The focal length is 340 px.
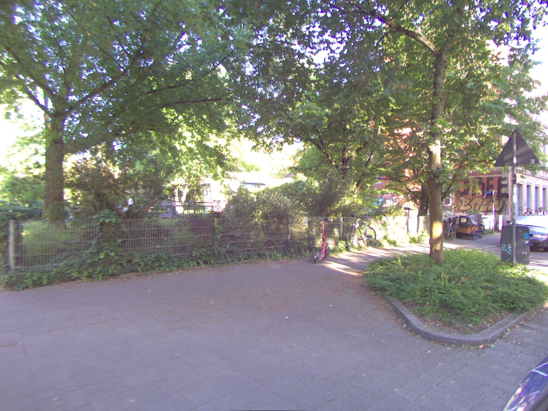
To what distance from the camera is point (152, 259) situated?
293 inches

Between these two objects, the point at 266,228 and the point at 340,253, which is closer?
the point at 266,228

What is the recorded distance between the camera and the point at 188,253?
803 centimetres

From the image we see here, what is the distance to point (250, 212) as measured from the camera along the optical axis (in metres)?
9.40

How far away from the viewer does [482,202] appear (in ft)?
79.7

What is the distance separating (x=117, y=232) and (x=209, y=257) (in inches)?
87.2

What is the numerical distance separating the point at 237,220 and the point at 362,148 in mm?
8770

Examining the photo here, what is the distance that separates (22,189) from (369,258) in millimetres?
8788

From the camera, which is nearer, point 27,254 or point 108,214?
point 108,214

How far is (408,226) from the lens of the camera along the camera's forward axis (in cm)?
1768

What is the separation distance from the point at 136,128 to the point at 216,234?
5.00 metres

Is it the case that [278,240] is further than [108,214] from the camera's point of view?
Yes

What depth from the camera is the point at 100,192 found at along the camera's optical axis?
7563mm

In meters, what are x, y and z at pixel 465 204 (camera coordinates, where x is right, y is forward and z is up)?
(14.10, 25.16, 0.03)

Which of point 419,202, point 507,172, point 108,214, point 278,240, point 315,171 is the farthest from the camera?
point 507,172

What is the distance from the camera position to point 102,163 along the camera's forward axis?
272 inches

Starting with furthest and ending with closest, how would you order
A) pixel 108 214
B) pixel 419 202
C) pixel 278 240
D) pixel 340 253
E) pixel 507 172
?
pixel 507 172 > pixel 419 202 > pixel 340 253 > pixel 278 240 > pixel 108 214

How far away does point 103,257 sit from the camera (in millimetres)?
6767

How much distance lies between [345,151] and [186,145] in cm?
873

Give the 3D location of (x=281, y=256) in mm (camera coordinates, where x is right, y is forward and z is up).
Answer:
(221, 9692, -1393)

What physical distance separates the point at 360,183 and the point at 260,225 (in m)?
7.67

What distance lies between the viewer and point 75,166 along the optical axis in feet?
23.4

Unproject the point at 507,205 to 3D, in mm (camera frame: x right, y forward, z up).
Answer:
(15756, 23093, -19)
